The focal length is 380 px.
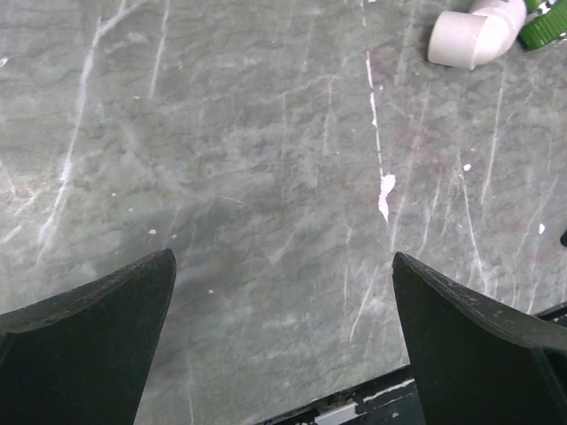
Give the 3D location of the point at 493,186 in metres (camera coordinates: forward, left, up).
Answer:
(0.304, -0.171, 0.021)

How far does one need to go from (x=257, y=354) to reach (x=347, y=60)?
7.56 inches

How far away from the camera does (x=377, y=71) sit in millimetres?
258

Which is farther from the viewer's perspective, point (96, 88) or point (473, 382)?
point (96, 88)

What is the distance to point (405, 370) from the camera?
264mm

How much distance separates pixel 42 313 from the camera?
3.30 inches

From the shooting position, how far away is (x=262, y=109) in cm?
22.4

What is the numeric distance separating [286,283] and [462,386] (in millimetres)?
145

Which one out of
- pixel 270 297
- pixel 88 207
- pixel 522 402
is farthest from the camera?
pixel 270 297

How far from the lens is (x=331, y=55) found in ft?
0.799

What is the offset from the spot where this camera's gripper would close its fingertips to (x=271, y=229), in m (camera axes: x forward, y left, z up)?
(0.075, 0.006, 0.008)

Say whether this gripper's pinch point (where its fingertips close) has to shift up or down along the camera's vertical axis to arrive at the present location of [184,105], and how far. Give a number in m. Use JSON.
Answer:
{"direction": "up", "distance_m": 0.075}

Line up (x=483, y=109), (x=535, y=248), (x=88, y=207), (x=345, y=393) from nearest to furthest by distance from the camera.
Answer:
(x=88, y=207) < (x=345, y=393) < (x=483, y=109) < (x=535, y=248)

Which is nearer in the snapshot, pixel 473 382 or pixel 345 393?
pixel 473 382

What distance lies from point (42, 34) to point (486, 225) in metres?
0.315

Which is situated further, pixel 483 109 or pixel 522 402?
pixel 483 109

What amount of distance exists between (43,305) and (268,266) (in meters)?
0.142

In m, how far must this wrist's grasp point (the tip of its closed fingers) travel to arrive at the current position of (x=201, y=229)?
0.074

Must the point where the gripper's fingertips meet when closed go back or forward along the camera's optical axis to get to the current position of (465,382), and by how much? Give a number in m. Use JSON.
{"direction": "back", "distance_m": 0.062}

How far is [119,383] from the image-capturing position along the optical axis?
104 millimetres

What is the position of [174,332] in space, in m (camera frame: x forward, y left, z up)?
(0.202, 0.057, -0.063)

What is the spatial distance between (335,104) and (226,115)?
7.3 centimetres

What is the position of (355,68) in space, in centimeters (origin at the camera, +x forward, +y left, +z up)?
(25.1, -4.8, 9.5)

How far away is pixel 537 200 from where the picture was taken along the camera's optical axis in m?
0.328

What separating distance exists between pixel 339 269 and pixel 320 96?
11.0 centimetres

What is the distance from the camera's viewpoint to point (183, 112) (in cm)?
20.5

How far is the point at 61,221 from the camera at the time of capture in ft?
0.595
